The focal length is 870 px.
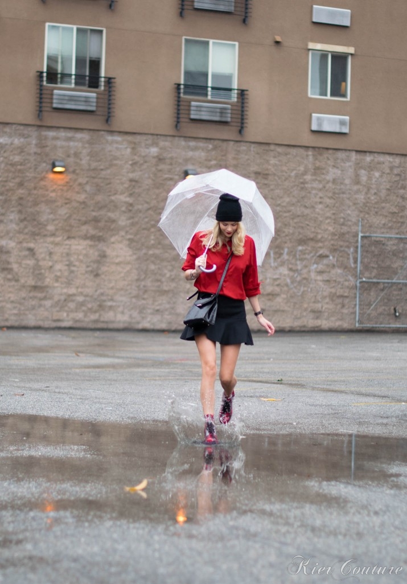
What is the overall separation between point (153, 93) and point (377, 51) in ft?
21.6

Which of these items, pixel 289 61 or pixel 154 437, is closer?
pixel 154 437

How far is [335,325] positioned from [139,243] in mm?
6054

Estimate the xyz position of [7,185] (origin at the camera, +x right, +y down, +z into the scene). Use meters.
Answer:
(-4.89, -2.66, 21.81)

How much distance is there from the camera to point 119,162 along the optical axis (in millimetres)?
22547

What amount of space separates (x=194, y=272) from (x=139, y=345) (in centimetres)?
1151

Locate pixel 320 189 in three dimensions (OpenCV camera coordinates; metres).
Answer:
(3.21, -2.83, 24.05)

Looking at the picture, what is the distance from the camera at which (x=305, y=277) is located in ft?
78.6

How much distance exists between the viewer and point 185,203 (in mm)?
7309

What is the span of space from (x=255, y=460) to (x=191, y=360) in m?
8.79

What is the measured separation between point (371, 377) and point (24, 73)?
45.1 ft

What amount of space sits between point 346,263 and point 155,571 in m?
21.5

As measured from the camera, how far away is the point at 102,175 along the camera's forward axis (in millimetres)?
22438

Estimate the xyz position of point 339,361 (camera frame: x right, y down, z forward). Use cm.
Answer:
(226, 116, 1452)

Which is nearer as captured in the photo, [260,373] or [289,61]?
[260,373]

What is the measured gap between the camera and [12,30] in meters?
21.7

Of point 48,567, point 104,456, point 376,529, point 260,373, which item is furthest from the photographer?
point 260,373

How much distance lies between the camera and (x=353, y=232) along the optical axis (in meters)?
24.4

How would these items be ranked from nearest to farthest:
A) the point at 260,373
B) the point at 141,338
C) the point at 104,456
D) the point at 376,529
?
the point at 376,529
the point at 104,456
the point at 260,373
the point at 141,338

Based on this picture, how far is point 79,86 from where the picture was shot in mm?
22359

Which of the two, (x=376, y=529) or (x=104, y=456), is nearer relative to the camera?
(x=376, y=529)

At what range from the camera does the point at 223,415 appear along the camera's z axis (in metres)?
6.91

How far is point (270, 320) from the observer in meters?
23.8
